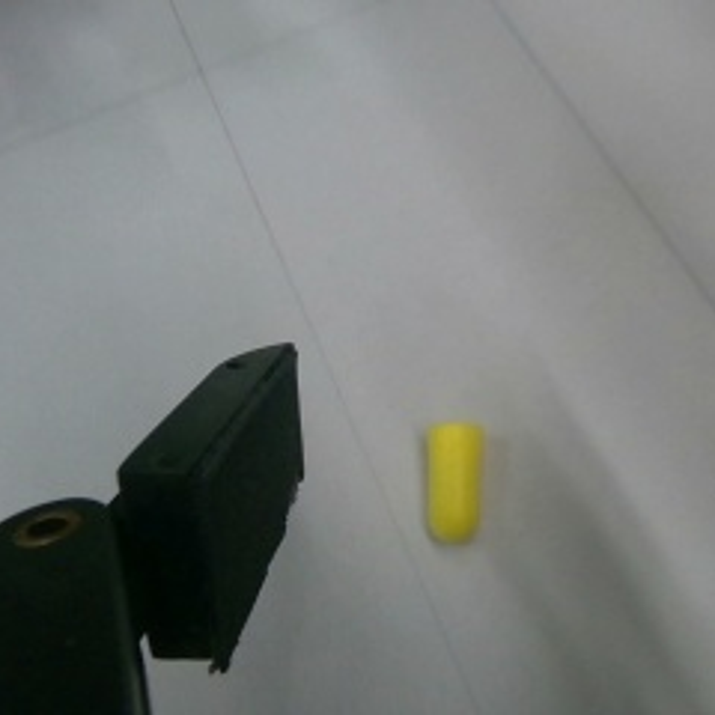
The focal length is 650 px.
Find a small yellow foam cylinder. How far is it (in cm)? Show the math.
Location: (454, 481)
Opposite edges: (451, 541), (457, 425)
Size in pixels = √((457 − 451)² + (541 − 425)²) = 116 px
True size ≈ 2.4 cm
Distance = focal length × true size / size in pixels = 650 × 2.4 / 116 = 13.4 cm
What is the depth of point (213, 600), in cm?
6.8
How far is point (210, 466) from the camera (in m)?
0.068
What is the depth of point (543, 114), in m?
0.187
